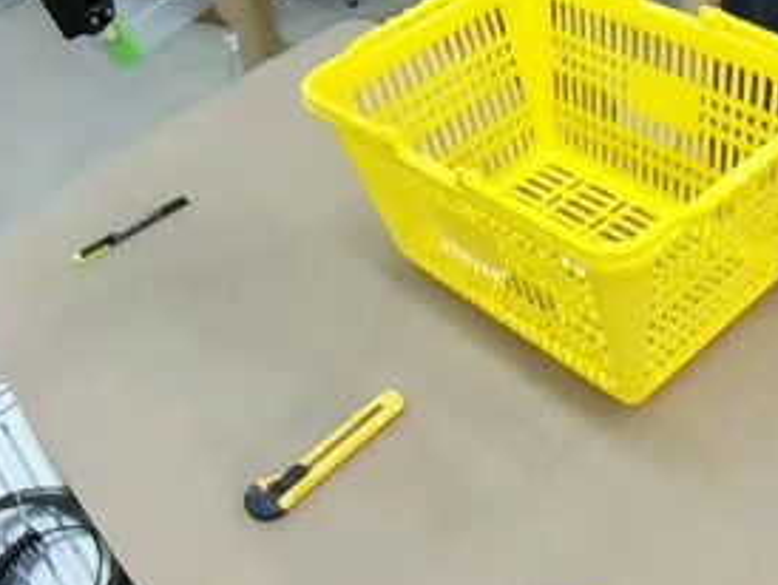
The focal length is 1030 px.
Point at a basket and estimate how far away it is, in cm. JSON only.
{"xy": [589, 154], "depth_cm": 92.9}
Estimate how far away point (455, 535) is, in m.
0.70
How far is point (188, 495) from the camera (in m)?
0.77
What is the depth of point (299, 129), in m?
1.09
